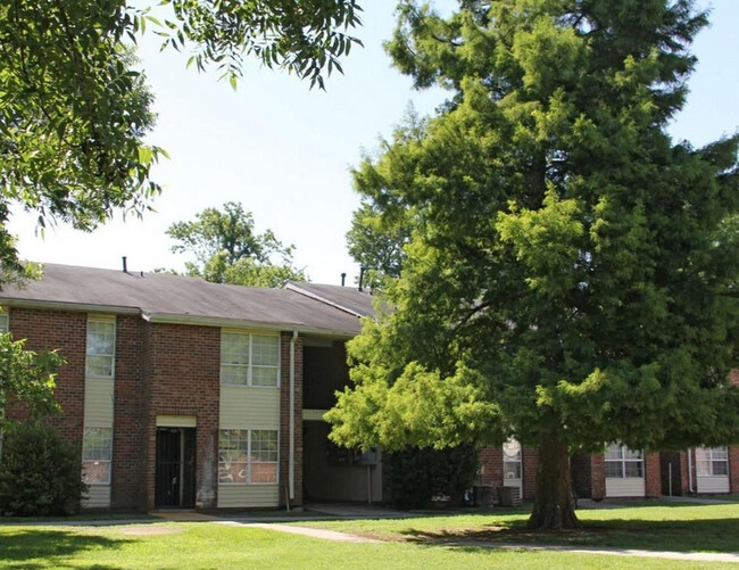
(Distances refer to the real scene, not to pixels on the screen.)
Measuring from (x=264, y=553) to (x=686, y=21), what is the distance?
13655 mm

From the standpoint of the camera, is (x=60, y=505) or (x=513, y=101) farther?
(x=60, y=505)

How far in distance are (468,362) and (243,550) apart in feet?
18.0

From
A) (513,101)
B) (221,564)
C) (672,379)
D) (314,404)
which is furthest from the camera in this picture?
(314,404)

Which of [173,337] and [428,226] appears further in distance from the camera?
[173,337]

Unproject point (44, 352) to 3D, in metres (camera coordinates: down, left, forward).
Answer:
(1.17, 5.64, 16.34)

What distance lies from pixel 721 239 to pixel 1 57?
1369cm

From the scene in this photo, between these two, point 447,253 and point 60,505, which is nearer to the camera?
point 447,253

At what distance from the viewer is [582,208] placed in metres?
16.7

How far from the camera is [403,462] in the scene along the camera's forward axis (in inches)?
1049

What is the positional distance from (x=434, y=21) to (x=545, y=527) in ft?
35.1

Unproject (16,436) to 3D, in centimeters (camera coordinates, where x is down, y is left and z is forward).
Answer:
(363, 848, 2259)

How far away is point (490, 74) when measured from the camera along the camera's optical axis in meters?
19.4

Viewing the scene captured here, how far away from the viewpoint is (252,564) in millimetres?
13031

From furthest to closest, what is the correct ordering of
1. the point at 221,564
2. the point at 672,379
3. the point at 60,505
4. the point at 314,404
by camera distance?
the point at 314,404, the point at 60,505, the point at 672,379, the point at 221,564

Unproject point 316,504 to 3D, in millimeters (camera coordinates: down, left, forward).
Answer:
(6771, 1631, 29016)

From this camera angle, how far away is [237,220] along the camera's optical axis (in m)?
65.8

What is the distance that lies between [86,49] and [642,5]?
13923 millimetres

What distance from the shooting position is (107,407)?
982 inches

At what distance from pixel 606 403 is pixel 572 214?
11.4 ft

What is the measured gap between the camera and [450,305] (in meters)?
18.7

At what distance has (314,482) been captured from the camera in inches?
1270

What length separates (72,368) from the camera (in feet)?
80.7
